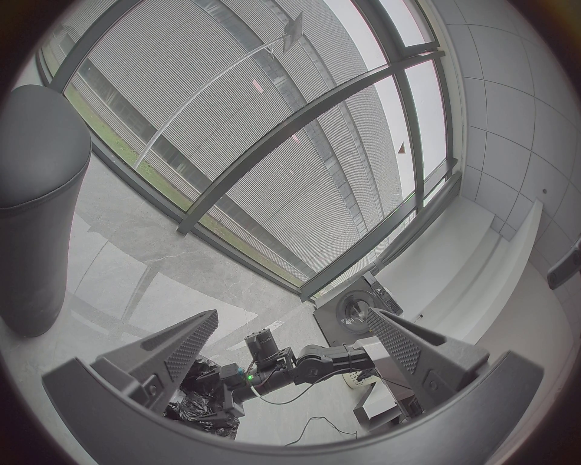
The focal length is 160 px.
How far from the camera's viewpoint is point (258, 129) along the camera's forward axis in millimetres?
799

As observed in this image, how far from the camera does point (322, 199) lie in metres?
1.244

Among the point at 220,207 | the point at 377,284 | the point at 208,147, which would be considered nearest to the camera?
the point at 208,147

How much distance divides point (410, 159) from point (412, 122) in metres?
0.408

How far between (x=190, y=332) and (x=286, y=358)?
0.247 meters

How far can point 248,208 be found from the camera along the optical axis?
107.5cm

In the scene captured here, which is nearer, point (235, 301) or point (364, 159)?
point (235, 301)

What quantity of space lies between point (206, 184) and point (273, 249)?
29.81 inches

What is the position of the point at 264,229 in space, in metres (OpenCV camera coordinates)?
(-0.201, -0.026, 1.221)

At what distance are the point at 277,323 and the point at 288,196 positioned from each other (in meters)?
0.938

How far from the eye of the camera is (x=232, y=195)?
0.981 m

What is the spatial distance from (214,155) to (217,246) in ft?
2.045

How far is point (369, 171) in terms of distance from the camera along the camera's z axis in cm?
124.2

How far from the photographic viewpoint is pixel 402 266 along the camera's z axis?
5.764 ft

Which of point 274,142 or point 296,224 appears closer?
point 274,142

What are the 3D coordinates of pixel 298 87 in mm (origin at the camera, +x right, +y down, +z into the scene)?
(50, -850, 714)

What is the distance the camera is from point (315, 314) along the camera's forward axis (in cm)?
170.3

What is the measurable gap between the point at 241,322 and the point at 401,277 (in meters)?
1.927

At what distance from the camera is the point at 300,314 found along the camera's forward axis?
1.456 metres

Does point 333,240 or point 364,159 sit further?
point 333,240

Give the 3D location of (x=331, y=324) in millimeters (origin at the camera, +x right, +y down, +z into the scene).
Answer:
(449, 1002, 1526)

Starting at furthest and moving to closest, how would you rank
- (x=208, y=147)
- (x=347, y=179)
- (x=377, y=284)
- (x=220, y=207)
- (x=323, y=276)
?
1. (x=323, y=276)
2. (x=377, y=284)
3. (x=347, y=179)
4. (x=220, y=207)
5. (x=208, y=147)

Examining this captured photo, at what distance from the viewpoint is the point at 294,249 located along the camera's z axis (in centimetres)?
146.9
